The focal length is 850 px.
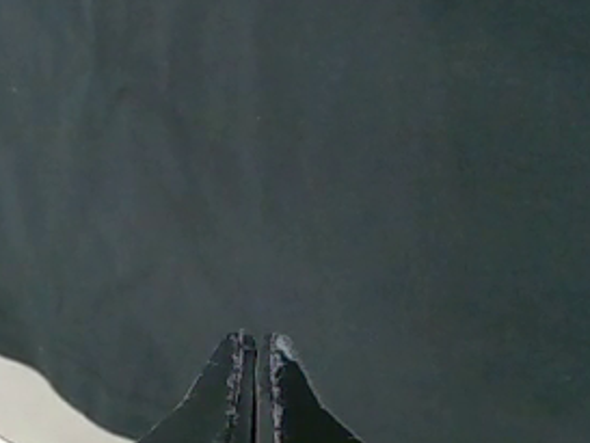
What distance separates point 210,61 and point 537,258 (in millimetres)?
113

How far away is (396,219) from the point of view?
0.780ft

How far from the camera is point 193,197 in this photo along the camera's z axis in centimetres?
28.5

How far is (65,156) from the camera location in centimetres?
32.0

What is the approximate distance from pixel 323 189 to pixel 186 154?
55mm

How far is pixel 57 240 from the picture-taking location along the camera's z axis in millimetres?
343

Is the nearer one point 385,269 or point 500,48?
point 500,48

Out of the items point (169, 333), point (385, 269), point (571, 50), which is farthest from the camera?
point (169, 333)

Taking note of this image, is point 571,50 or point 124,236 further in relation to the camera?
point 124,236

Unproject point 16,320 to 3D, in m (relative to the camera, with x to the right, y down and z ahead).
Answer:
(-0.128, 0.046, 0.381)

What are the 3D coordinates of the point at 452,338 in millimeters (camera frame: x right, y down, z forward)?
(44, 33, 240)

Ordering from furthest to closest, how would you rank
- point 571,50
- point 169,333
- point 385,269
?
point 169,333
point 385,269
point 571,50

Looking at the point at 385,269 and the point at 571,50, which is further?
the point at 385,269

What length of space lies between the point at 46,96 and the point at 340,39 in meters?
0.136

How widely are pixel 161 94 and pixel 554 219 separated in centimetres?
13.3

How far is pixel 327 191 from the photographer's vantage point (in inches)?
9.80

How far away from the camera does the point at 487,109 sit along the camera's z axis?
8.30 inches

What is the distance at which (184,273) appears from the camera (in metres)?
0.300

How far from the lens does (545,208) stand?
210 mm

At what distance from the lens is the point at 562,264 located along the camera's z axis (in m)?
0.212

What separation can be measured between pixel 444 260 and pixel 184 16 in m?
0.108

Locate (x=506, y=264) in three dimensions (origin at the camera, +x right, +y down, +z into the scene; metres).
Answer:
(0.055, 0.011, 0.222)

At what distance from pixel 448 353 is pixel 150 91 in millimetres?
127
